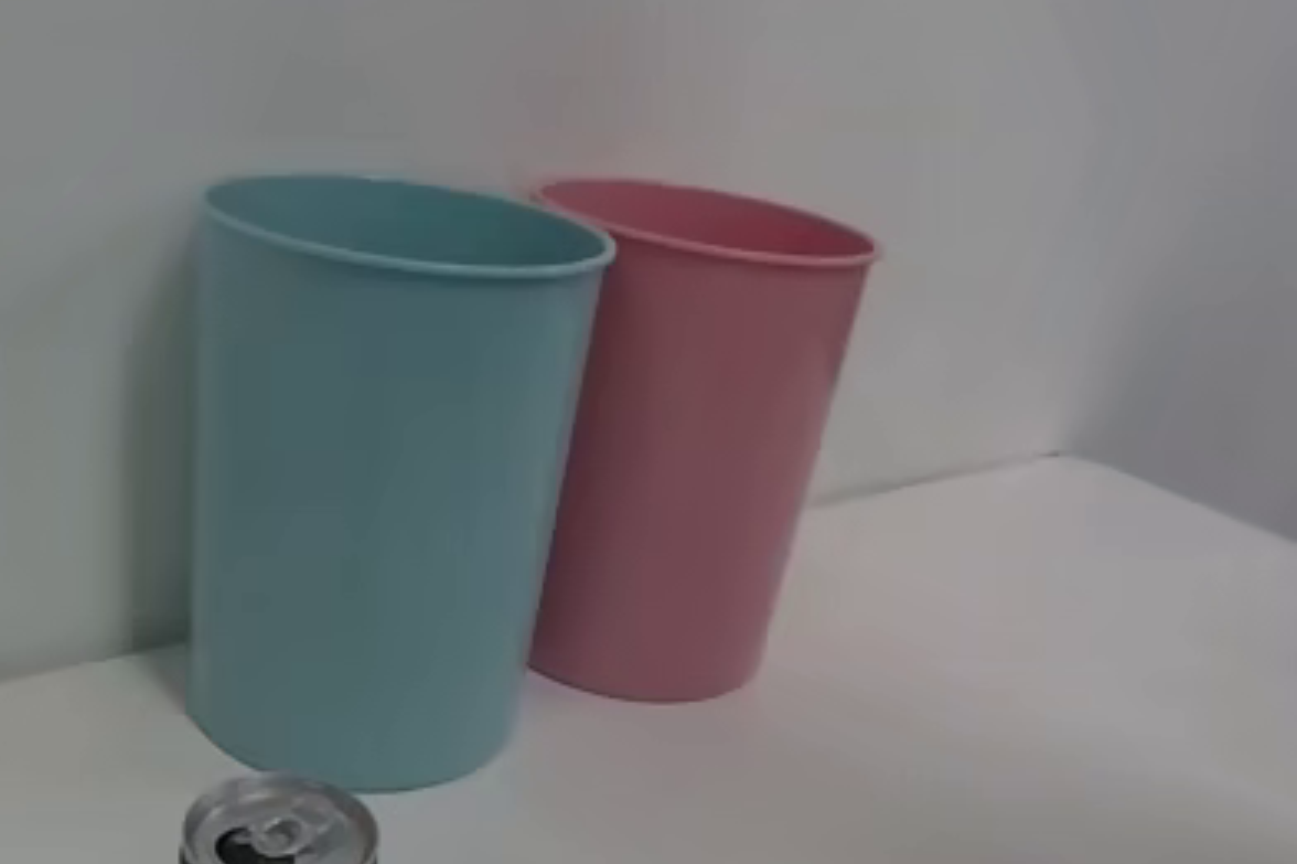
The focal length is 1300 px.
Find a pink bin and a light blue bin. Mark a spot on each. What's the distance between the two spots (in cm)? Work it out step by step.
Pink bin: pixel (716, 362), depth ~ 56.6 cm
Light blue bin: pixel (385, 428), depth ~ 47.5 cm
Gap across the image ~ 14.1 cm
Depth gap = 56.6 - 47.5 = 9.1 cm
Straight-line distance = sqrt(gap across the image**2 + depth gap**2) = sqrt(14.1**2 + 9.1**2) = 16.8 cm
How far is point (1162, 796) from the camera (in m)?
0.616
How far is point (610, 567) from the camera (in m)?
0.616
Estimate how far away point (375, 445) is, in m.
0.478
